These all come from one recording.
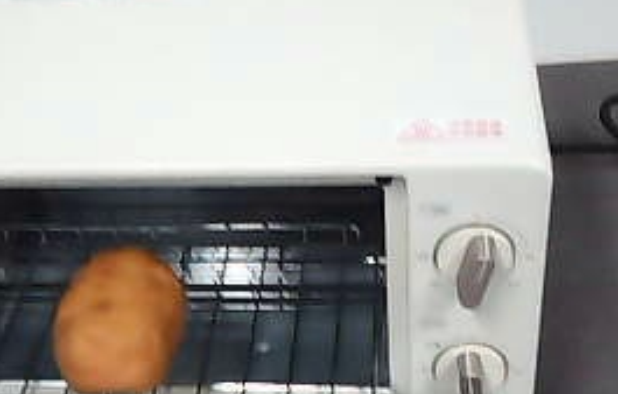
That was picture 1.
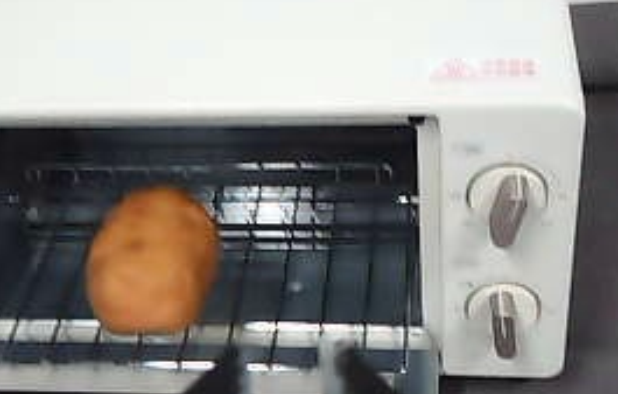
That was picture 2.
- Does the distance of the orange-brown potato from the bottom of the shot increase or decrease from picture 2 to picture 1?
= decrease
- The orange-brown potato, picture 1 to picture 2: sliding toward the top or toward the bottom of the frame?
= toward the top
